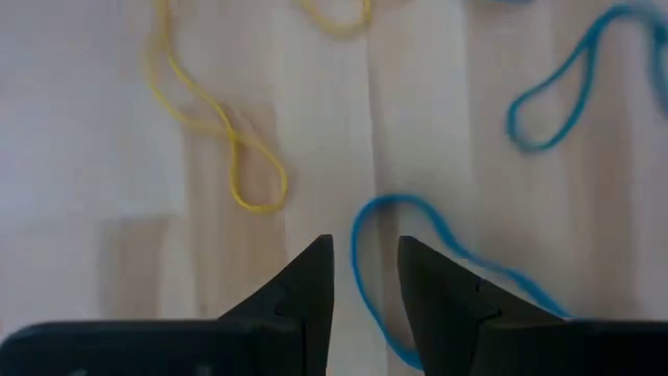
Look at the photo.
In this picture, how far from the camera is the point at 158,227? Round it. Use a full sentence. Answer: The camera is separated from the point at 158,227 by 15 centimeters.
Is the point at 418,343 or the point at 112,200 the nearer one? Use a full sentence. Answer: In the comparison between the point at 418,343 and the point at 112,200, the closer to the camera is the point at 418,343.
Let me check the distance from the point at 112,200 to the point at 87,103. Round it. Use a full sentence. Answer: The point at 112,200 and the point at 87,103 are 5 centimeters apart.
what is distance of the point at 64,111 to the camera
Round it. Use a full sentence. Answer: The point at 64,111 sits 15 centimeters from the camera.
depth of the point at 523,193
Round it. Use a full sentence. Answer: The point at 523,193 has a depth from the camera of 16 centimeters.
Range to the point at 87,103? Round it. Use a full sentence. Answer: Along the camera's viewing axis, the point at 87,103 is 15 centimeters out.
